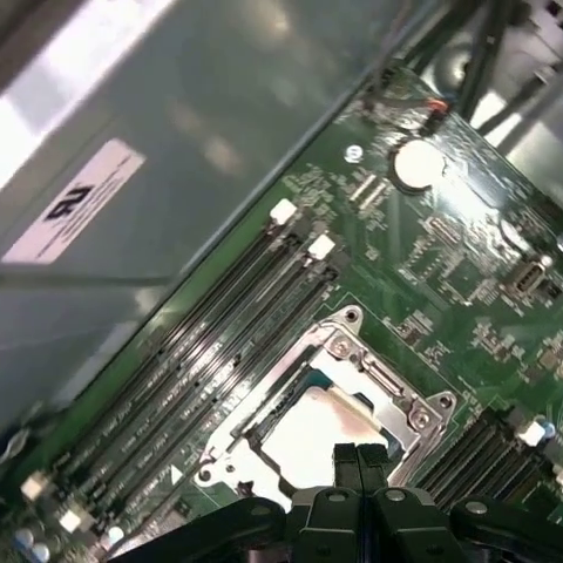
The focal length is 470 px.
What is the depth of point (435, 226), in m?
0.202
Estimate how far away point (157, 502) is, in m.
0.200
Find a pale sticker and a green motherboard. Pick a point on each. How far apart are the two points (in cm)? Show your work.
Pale sticker: pixel (116, 161), depth ≈ 8.9 cm
Green motherboard: pixel (476, 292), depth ≈ 20.3 cm
Gap in the image plane ≈ 10.9 cm
Depth gap = 20.3 − 8.9 = 11.4 cm
Distance = √(gap in the image plane² + depth gap²) = √(10.9² + 11.4²) = 15.8 cm
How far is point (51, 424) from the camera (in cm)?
19.6
